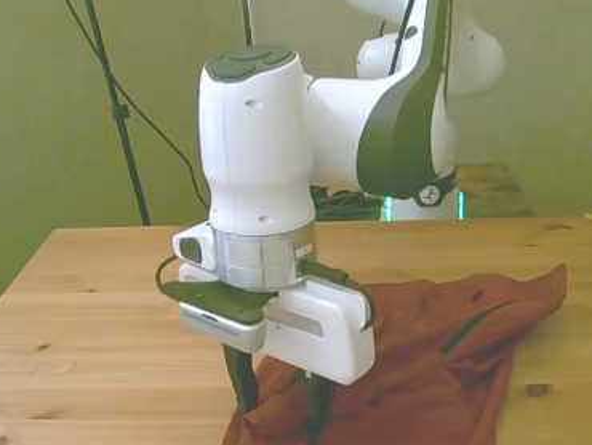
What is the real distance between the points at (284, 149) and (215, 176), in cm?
5.7
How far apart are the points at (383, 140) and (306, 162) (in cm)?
6.3
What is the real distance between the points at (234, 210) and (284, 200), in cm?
3.8
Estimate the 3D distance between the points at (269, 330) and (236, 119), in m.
0.186
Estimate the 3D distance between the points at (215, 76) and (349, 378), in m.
0.252
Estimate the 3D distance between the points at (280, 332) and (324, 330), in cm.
5.0
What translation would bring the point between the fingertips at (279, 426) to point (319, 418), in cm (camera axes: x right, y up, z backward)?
4.0, 1.8, 4.3
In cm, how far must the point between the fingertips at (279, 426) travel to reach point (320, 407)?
7.1
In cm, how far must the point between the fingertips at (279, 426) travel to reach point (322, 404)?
7.4
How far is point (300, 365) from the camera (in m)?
0.547
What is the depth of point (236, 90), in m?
0.444
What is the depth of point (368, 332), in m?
0.513
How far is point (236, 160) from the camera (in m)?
0.460
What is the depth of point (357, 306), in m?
0.490
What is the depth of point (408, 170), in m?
0.503
